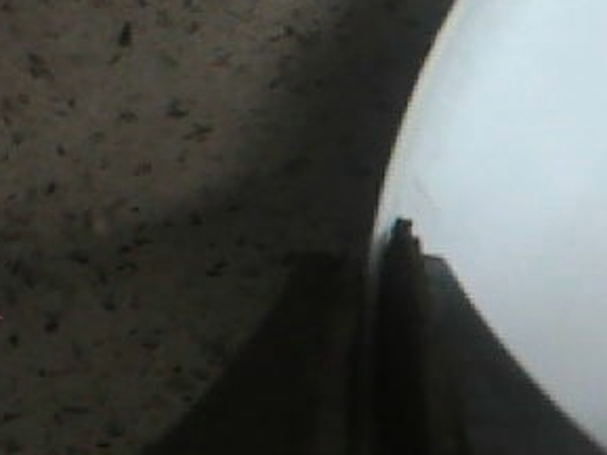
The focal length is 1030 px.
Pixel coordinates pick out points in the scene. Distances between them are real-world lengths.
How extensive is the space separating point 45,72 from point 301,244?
0.045 metres

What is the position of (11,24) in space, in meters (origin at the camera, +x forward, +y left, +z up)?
(0.150, 0.042, 0.029)

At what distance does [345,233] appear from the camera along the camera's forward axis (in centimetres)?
15.8

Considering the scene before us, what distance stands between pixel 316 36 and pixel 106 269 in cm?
4.7

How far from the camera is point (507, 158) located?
158mm

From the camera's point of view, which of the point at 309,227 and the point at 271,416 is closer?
the point at 271,416

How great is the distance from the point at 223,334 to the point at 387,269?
0.032 m

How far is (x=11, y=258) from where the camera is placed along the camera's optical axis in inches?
5.78

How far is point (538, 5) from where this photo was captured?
0.521 feet

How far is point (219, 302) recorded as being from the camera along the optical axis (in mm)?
153

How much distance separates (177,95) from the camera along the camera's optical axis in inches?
6.06

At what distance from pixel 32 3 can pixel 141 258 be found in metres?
0.040

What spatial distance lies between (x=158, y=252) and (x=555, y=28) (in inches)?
2.79

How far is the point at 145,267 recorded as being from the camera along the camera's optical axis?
0.151m

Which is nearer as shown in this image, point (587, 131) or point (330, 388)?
point (330, 388)

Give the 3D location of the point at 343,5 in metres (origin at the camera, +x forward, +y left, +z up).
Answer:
(0.161, -0.006, 0.035)

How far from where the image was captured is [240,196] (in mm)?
154

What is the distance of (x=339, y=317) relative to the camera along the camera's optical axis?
107 mm

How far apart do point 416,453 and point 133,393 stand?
64 mm

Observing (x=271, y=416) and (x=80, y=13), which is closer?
(x=271, y=416)

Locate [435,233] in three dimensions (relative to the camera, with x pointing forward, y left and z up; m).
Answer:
(0.152, -0.020, -0.001)
